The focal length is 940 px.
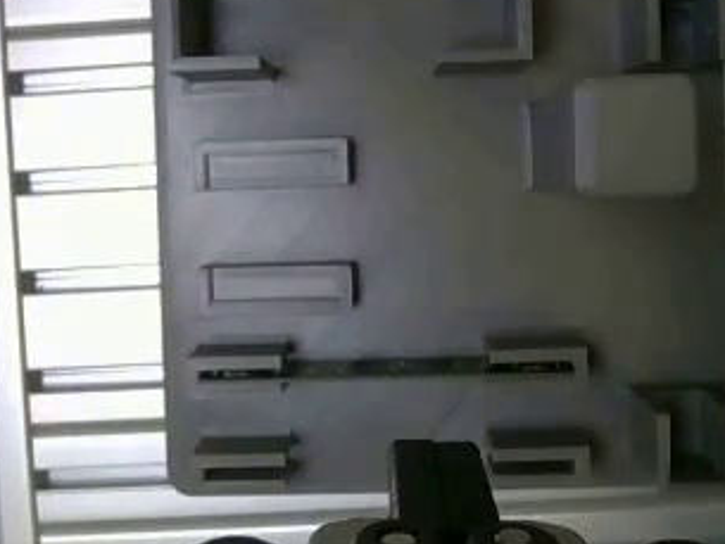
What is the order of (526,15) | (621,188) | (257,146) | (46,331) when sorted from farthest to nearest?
1. (46,331)
2. (257,146)
3. (526,15)
4. (621,188)

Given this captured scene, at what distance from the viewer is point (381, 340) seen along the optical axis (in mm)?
362

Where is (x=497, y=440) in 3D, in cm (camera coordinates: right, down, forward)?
(5.1, 6.2, 35.6)

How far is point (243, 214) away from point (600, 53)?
5.86 inches

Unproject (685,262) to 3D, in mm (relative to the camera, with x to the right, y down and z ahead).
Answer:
(123, -4, 357)

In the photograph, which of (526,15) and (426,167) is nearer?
(526,15)

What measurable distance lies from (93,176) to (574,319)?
0.196 metres

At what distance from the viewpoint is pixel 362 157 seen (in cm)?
35.5

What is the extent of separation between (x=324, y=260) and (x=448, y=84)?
82 millimetres

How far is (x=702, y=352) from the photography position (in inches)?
14.22

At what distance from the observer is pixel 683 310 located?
1.179 feet

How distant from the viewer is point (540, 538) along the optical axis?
0.370 feet

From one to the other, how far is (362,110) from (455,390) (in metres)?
0.113

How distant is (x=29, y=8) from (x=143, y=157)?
76 mm

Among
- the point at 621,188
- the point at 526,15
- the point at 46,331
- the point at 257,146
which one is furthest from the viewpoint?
the point at 46,331

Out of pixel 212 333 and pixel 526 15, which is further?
pixel 212 333

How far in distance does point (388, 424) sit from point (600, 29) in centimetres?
17.1

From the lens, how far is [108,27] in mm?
362

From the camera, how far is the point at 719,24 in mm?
312

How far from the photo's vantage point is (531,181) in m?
0.354

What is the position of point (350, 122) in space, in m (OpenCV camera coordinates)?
(-0.005, -0.057, 0.354)

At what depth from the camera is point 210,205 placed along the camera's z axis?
359 millimetres

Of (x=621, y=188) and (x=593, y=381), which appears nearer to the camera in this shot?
(x=621, y=188)
